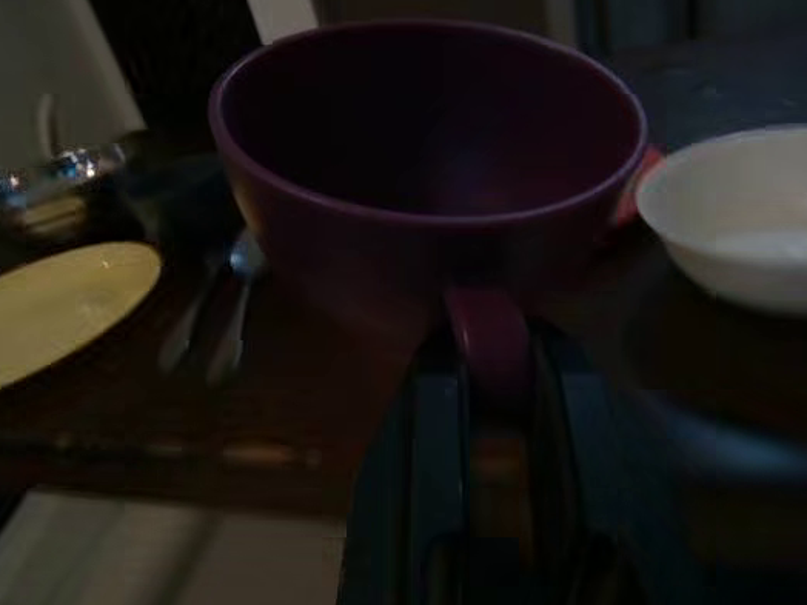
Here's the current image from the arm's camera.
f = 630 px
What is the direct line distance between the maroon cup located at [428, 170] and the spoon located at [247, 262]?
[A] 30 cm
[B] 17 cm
[A] 30 cm
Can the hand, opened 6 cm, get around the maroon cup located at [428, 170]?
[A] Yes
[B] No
[B] No
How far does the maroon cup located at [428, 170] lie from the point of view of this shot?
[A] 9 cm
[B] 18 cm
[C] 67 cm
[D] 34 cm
[B] 18 cm
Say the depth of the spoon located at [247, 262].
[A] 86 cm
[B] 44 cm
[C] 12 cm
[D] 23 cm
[B] 44 cm
